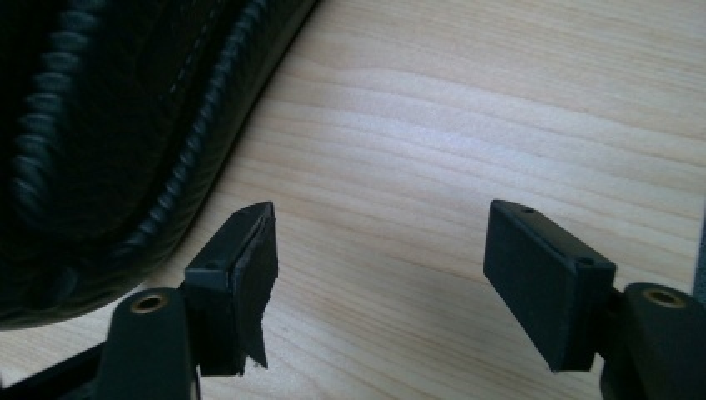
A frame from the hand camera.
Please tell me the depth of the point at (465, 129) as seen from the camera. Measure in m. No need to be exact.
0.14 meters
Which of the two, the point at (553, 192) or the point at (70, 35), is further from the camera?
the point at (553, 192)
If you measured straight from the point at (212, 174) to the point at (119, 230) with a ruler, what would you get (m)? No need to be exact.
0.04 meters
